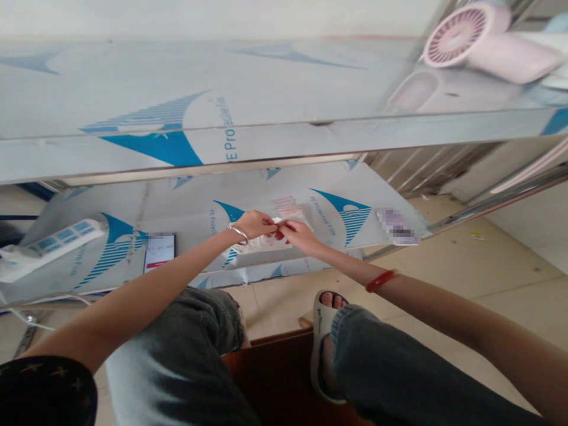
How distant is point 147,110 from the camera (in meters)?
0.122

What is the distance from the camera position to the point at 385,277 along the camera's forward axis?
0.288 metres

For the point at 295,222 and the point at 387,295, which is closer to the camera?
the point at 387,295

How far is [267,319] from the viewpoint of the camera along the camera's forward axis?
2.672 ft

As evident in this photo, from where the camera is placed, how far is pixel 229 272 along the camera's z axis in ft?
2.807

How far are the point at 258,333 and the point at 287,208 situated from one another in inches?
27.71

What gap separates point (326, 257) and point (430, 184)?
1561mm

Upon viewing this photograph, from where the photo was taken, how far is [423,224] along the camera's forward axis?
2.094 ft

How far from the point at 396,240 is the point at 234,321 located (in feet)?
1.799

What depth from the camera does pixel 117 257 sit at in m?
0.457

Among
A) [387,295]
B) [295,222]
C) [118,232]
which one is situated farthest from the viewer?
[118,232]

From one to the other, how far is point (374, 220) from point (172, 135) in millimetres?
644

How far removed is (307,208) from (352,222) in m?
0.150

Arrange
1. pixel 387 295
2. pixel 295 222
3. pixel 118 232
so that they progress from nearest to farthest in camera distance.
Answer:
1. pixel 387 295
2. pixel 295 222
3. pixel 118 232

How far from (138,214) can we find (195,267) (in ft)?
1.488

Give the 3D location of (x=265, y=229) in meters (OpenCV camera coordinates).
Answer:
(-0.035, 0.042, 0.353)

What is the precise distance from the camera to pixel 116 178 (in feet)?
2.088

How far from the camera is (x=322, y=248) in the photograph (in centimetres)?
34.3

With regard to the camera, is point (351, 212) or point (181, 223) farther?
point (351, 212)

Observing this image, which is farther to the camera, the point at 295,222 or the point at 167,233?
the point at 167,233

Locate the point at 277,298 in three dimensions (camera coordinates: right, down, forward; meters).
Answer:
(-0.030, 0.530, 0.881)

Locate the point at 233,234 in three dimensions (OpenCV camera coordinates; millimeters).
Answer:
(-87, 49, 315)

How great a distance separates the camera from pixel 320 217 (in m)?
0.625
